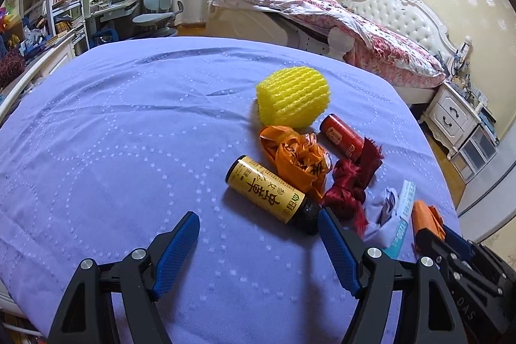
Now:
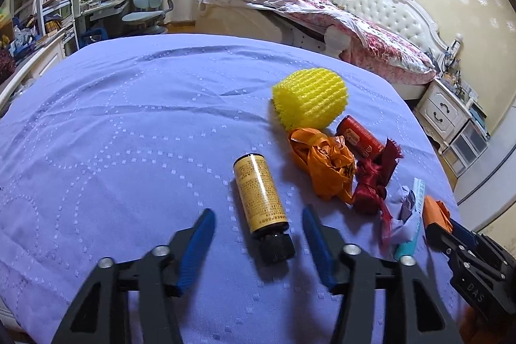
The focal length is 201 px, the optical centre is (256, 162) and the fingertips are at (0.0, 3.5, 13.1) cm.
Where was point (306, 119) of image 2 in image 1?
[279, 117]
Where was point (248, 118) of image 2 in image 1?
[230, 117]
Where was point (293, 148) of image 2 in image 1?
[264, 146]
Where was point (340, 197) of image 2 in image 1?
[312, 197]
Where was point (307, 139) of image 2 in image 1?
[276, 136]
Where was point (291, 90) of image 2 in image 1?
[266, 88]
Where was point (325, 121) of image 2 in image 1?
[305, 119]
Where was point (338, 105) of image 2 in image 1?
[318, 103]
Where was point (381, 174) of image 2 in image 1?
[359, 176]
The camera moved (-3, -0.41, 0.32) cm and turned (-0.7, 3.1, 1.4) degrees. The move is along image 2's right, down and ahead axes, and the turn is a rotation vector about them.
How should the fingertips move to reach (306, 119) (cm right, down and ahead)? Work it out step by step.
Match in image 1: (279, 117)
Lens distortion: small
With the camera's turn undone = (279, 117) rotated by (0.7, -3.1, -1.4) degrees = (267, 114)
Shift in x = 267 - 306 = -39 px
Pixels from centre = 267 - 256 = 11 px
Depth = (focal length * move right - pixels from centre * move ahead) / shift = (201 * (-3) - 11 * 0.32) / (-39) = (-603 - 3.52) / (-39) = -606.52 / (-39) = 15.6 cm
Right of the camera: about 4.0 cm
Down from the camera: about -3.5 cm
Offset = (right, down, depth) - fingertips = (4.0, -3.5, 15.6) - (0.0, 3.5, 13.1) = (4.0, -7.0, 2.5) cm
Would the fingertips close on that exact spot? no
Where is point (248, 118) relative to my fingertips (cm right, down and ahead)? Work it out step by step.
Match in image 1: (230, 117)
Lens distortion: small
With the camera's turn undone = (230, 117) rotated by (0.7, -3.1, -1.4) degrees = (218, 115)
Shift in x = 218 - 248 = -30 px
Pixels from centre = 218 - 256 = -38 px
Depth = (focal length * move right - pixels from centre * move ahead) / shift = (201 * (-3) - (-38) * 0.32) / (-30) = (-603 - (-12.16)) / (-30) = -590.84 / (-30) = 19.7 cm
Right of the camera = (x - centre x) * depth / focal length = (248 - 256) * 19.7 / 201 = -0.8 cm
Down from the camera = (y - centre y) * depth / focal length = (118 - 162) * 19.7 / 201 = -4.3 cm
Offset = (right, down, depth) - fingertips = (-0.8, -4.3, 19.7) - (0.0, 3.5, 13.1) = (-0.8, -7.8, 6.6) cm
Would the fingertips close on that exact spot? no
